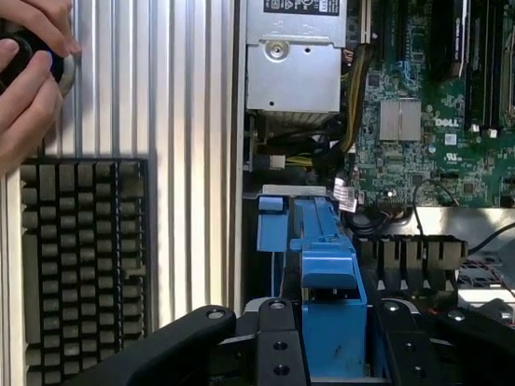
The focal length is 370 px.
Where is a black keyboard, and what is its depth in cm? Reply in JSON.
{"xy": [86, 267], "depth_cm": 37.5}
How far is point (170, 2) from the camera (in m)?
0.406
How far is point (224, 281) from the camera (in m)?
0.422
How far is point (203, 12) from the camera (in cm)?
40.9
